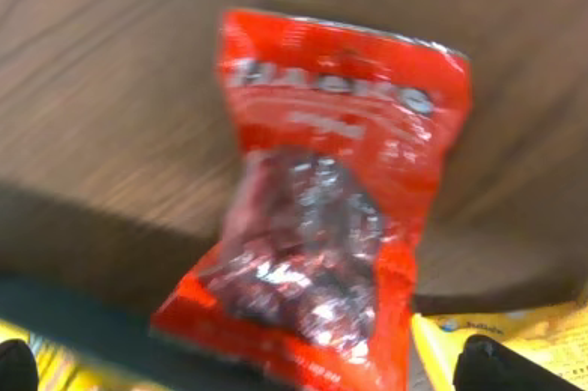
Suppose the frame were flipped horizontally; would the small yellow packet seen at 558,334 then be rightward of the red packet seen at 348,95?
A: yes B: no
B: no
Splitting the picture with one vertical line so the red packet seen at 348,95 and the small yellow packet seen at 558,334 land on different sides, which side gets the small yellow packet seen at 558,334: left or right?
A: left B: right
B: right
